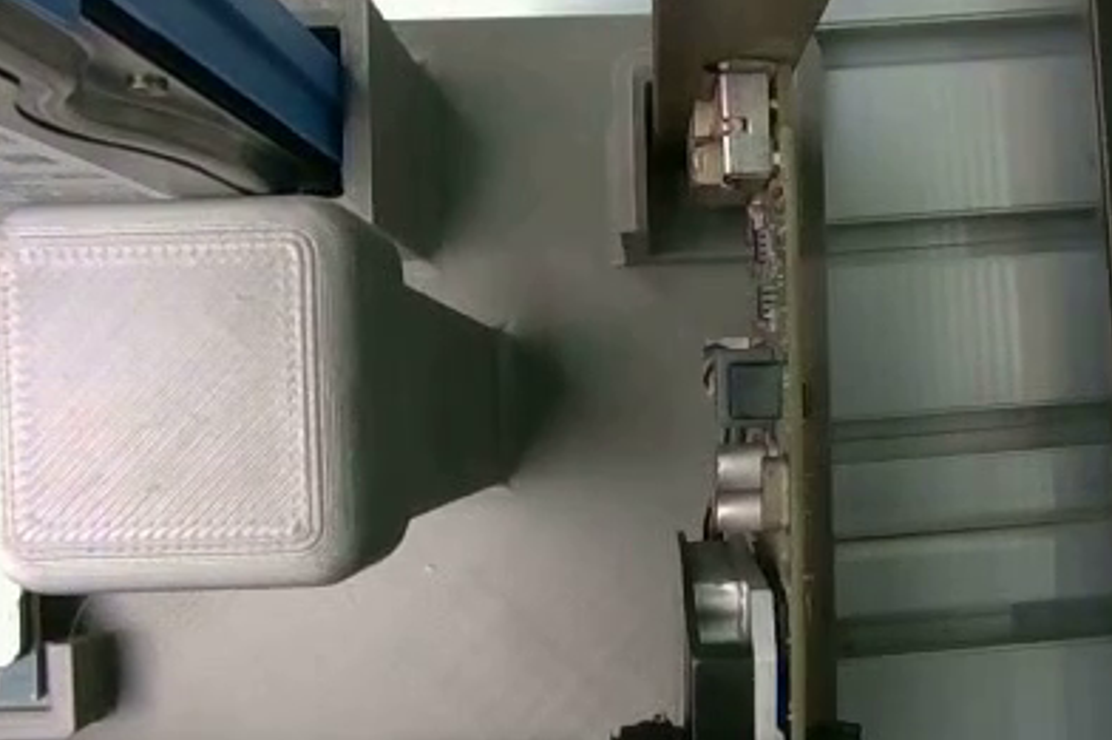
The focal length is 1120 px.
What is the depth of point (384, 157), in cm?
18.6
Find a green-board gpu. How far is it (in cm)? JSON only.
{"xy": [736, 664], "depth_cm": 14.2}
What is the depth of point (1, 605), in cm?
20.2
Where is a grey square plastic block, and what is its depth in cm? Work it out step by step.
Location: (165, 392)
Edges: (243, 198), (260, 589)
Size in the image = √((260 - 243)² + (589 - 198)²) = 391 px
Real size ≈ 2.8 cm
Depth = focal length × real size / size in the image = 1120 × 2.8 / 391 = 8.0 cm
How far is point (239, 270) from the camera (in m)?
0.079
